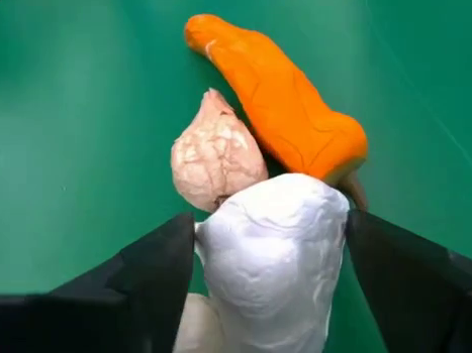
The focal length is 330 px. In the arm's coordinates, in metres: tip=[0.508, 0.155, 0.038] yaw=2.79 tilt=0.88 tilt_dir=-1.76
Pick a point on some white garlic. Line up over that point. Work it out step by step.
White garlic: pixel (272, 247)
Spot straight below the gripper: (266, 228)
Error right in the picture ≈ 0.003 m
Error up in the picture ≈ -0.011 m
Picture right, in the arm's axes = (cos(yaw), sin(yaw)) = (cos(2.79), sin(2.79)) = (-0.939, 0.344)
Picture up, in the arm's axes = (-sin(yaw), cos(yaw)) = (-0.344, -0.939)
Move = error right × picture right + error up × picture up = 0.003 × (-0.939, 0.344) + (-0.011) × (-0.344, -0.939) = (0.001, 0.011) m
New position = tip + move = (0.508, 0.155) + (0.001, 0.011) = (0.509, 0.166) m
Length of the move = √(0.001² + 0.011²) = 0.011 m
Lined up before the move (within 0.02 m)? 0.011 < 0.02, so yes
